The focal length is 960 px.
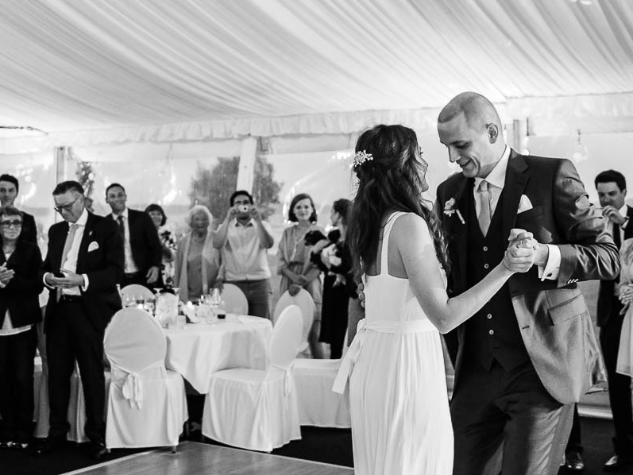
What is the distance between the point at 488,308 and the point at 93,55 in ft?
19.6

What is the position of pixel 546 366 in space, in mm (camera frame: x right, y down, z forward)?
(627, 361, 2765)

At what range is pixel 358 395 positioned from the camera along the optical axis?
283cm

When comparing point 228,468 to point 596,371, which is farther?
point 228,468

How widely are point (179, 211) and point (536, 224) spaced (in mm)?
8050

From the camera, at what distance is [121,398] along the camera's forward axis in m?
5.79

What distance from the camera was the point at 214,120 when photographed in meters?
9.74

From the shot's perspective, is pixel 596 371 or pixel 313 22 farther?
pixel 313 22

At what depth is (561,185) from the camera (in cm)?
281

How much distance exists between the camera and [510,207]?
2836mm

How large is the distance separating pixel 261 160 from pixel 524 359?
706 cm

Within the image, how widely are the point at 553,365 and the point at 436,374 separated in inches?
12.5

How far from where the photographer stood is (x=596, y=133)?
26.2 feet

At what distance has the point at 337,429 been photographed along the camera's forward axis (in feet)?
22.2

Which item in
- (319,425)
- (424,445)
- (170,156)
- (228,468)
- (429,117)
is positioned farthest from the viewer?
(170,156)

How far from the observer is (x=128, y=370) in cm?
577

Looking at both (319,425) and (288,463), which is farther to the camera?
(319,425)

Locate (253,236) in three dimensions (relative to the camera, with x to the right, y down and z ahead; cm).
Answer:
(-53, -1, 803)

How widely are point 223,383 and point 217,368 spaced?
180mm

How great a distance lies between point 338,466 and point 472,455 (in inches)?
109

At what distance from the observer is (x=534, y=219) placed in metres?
2.80

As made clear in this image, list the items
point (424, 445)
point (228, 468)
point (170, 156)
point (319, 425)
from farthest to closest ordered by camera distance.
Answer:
point (170, 156) → point (319, 425) → point (228, 468) → point (424, 445)

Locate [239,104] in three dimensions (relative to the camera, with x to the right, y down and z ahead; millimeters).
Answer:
(-730, -1234, 9097)
